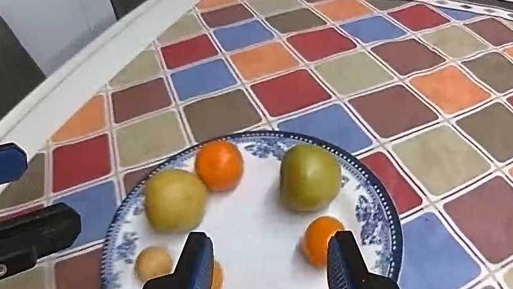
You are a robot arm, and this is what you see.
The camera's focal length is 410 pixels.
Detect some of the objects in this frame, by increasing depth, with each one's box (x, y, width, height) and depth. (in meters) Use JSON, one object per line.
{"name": "orange tangerine", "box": [301, 215, 44, 53], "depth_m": 0.262}
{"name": "small brown longan", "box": [135, 246, 38, 36], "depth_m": 0.267}
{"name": "green pear", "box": [144, 169, 64, 64], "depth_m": 0.281}
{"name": "green pear", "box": [279, 144, 62, 69], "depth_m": 0.282}
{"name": "orange tangerine", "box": [194, 140, 50, 52], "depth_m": 0.312}

